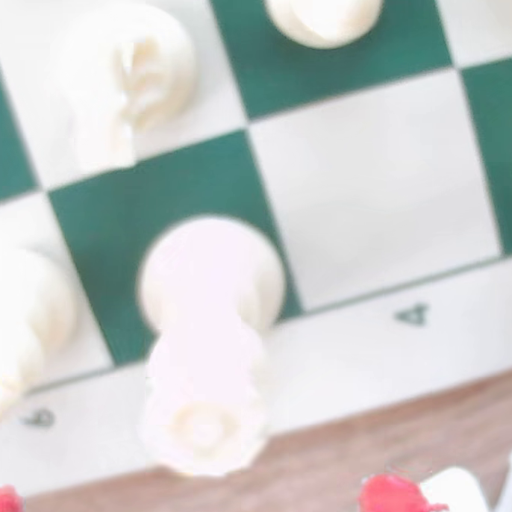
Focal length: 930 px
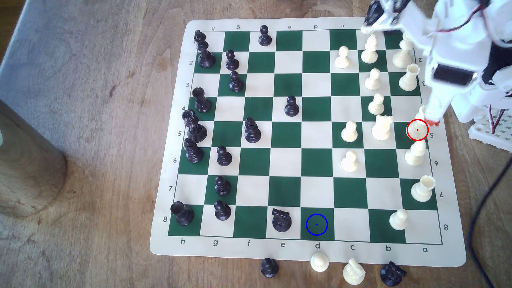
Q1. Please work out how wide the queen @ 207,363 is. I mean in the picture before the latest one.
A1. 1.7 centimeters

